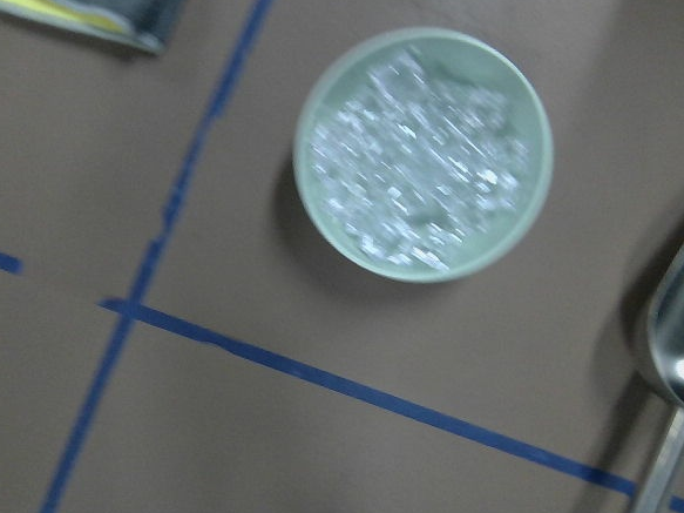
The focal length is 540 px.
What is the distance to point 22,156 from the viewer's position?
338mm

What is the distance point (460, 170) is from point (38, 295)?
0.271m

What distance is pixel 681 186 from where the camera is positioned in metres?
0.347

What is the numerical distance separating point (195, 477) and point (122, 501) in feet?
0.159

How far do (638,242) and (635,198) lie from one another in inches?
1.11

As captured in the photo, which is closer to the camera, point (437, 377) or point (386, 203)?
point (386, 203)

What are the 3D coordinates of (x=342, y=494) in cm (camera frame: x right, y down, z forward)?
(0.0, 15.4, 35.3)

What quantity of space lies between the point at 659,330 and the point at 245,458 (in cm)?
27.2

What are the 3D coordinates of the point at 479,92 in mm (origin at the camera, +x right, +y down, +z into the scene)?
(78, -94, 307)

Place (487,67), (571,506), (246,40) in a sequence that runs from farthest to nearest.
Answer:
(571,506)
(246,40)
(487,67)

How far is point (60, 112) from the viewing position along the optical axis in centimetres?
33.7

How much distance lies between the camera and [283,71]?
33.8cm

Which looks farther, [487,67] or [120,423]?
[120,423]

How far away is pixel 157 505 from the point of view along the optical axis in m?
0.350

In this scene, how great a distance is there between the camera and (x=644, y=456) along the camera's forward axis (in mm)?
357

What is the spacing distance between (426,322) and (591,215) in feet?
0.416

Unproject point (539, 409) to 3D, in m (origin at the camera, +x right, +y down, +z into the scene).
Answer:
(0.128, 0.099, 0.354)

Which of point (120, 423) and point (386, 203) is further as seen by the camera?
point (120, 423)

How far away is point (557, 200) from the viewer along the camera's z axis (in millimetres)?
346

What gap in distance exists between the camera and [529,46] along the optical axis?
34.1 centimetres

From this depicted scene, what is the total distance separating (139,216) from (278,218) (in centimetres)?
8.7

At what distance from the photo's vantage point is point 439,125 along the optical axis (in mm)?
314

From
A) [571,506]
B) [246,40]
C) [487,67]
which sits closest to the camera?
[487,67]
